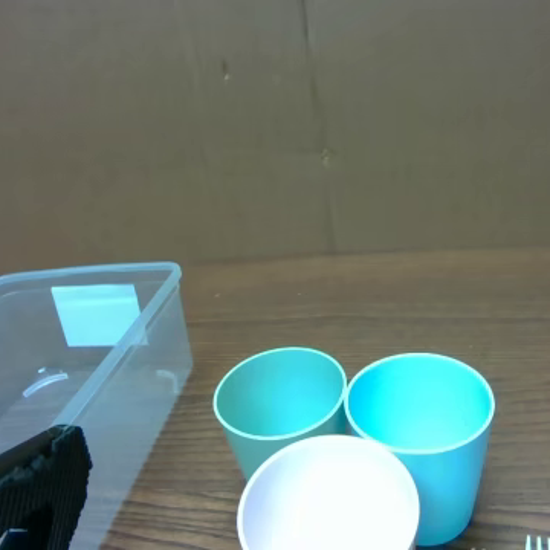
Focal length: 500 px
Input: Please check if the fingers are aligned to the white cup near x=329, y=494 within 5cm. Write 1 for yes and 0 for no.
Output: 0
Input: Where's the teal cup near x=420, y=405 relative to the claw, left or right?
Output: Looks like right.
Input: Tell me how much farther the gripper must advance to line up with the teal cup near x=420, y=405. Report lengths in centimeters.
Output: Something like 16.5cm.
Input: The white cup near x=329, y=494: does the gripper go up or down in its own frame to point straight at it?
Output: Move the gripper down.
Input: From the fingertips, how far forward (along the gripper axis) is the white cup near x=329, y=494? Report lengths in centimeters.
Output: Still 9.0cm.
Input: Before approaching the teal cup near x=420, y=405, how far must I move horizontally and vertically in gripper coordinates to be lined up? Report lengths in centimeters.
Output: The gripper should go 6.1cm to the right and 12.4cm down.
